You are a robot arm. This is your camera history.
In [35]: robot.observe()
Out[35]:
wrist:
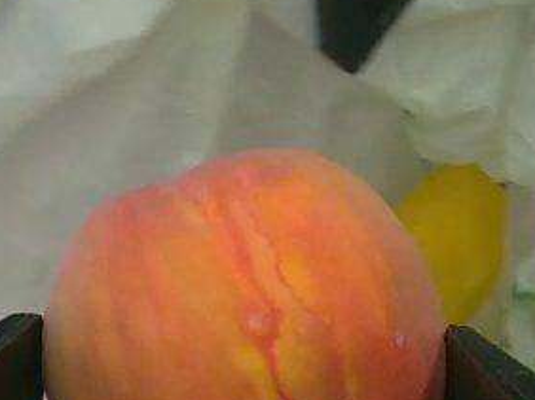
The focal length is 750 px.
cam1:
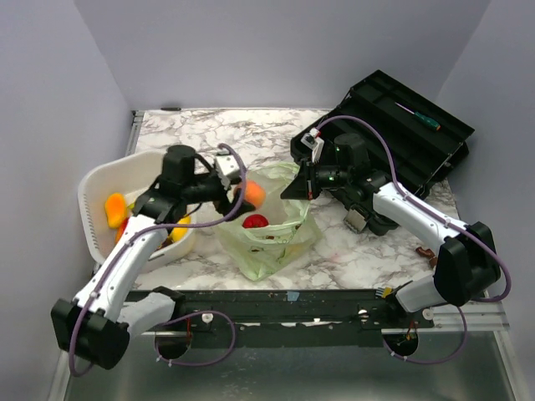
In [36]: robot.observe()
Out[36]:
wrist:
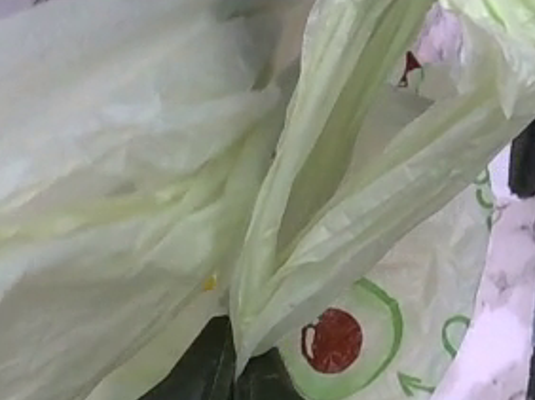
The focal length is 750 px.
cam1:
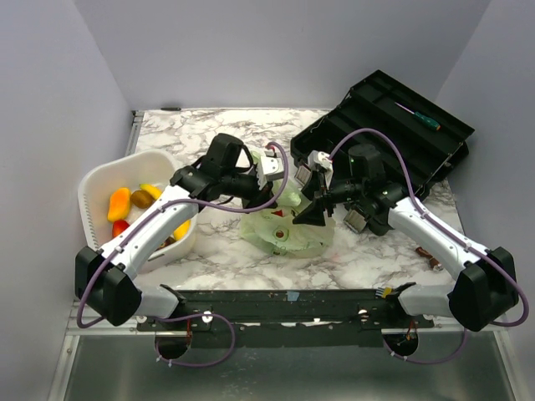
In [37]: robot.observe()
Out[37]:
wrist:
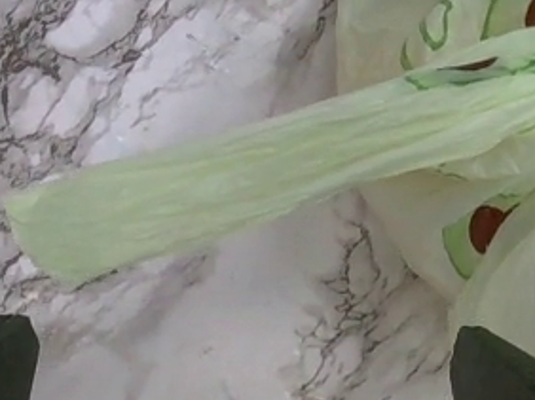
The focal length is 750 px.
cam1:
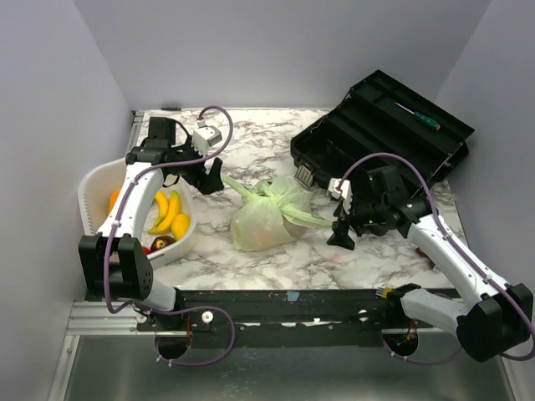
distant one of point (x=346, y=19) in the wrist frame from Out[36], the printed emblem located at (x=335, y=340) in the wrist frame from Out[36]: printed emblem located at (x=335, y=340) in the wrist frame from Out[36]
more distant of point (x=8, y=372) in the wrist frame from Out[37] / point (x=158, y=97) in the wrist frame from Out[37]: point (x=158, y=97) in the wrist frame from Out[37]
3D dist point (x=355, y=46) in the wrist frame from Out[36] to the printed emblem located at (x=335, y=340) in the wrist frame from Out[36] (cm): 15.3
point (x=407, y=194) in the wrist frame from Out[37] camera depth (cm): 26.5
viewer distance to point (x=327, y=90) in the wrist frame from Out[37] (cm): 32.6
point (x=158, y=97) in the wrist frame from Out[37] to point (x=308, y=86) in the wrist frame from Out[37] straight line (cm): 6.4
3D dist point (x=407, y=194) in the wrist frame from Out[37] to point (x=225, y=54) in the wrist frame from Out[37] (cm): 10.5
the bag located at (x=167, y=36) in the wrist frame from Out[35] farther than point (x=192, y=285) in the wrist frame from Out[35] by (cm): 7.4
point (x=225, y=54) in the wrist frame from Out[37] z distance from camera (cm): 32.0
